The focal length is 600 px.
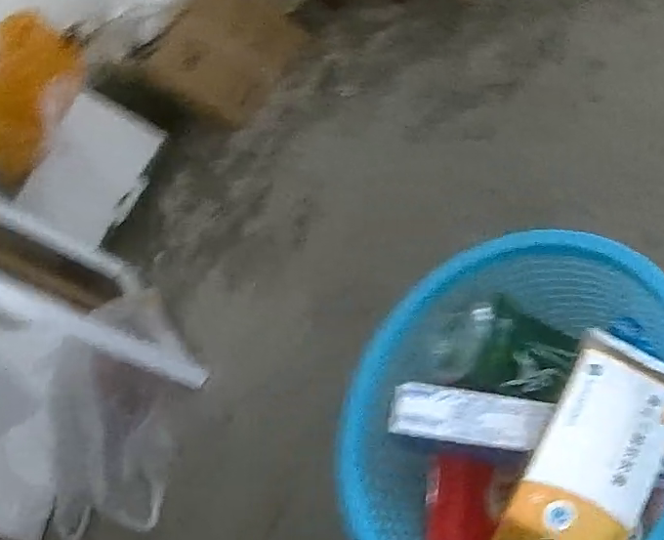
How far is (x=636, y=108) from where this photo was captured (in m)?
0.61

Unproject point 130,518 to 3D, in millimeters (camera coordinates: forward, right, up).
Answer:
(911, -351, -400)

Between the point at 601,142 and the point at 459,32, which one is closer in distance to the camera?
the point at 601,142

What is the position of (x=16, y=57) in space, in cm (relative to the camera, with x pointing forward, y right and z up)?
(141.8, -86.0, 63.0)

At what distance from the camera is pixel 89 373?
1.07 metres

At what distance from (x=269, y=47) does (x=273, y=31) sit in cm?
3.9

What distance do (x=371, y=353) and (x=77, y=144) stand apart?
4.280 ft

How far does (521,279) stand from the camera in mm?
388

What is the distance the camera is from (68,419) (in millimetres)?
1133

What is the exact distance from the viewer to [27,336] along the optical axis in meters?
1.26

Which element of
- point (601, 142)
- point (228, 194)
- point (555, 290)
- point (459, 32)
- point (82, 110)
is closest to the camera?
point (555, 290)

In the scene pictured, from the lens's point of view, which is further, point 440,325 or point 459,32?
point 459,32

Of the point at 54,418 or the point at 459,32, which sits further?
the point at 54,418

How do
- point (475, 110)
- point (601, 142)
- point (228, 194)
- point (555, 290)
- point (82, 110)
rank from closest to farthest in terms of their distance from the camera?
point (555, 290) → point (601, 142) → point (475, 110) → point (228, 194) → point (82, 110)

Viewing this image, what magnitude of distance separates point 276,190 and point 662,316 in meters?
0.85

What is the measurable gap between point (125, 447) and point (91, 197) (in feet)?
2.45

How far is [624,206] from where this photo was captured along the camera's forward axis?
56.2 centimetres

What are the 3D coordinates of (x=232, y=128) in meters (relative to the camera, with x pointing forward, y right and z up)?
(1.362, -0.230, 0.336)

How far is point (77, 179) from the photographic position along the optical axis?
145.8 centimetres

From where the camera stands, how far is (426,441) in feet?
1.17

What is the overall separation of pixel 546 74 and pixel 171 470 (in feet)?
2.68

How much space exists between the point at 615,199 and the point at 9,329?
4.083 ft

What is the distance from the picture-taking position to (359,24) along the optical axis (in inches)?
47.13
